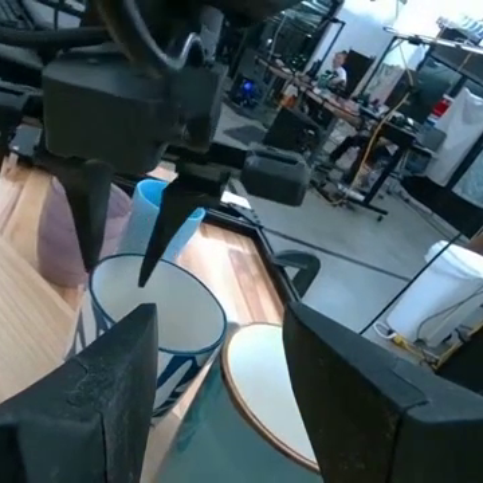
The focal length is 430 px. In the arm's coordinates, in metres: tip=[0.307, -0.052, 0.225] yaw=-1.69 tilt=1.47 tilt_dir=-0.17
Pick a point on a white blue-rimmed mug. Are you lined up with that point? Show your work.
White blue-rimmed mug: at (192, 317)
Going straight down, the gripper lands: below the picture
Error right in the picture ≈ 0.036 m
Error up in the picture ≈ 0.133 m
Picture right, in the arm's axes = (cos(yaw), sin(yaw)) = (cos(-1.69), sin(-1.69)) = (-0.119, -0.993)
Picture up, in the arm's axes = (-sin(yaw), cos(yaw)) = (0.993, -0.119)
Move = error right × picture right + error up × picture up = 0.036 × (-0.119, -0.993) + 0.133 × (0.993, -0.119) = (0.128, -0.052) m
Goal = tip + move = (0.307, -0.052) + (0.128, -0.052) = (0.435, -0.104) m
Distance to move = √(0.128² + (-0.052)²) = 0.138 m
Lined up (within 0.02 m)? 0.138 ≥ 0.02, so no
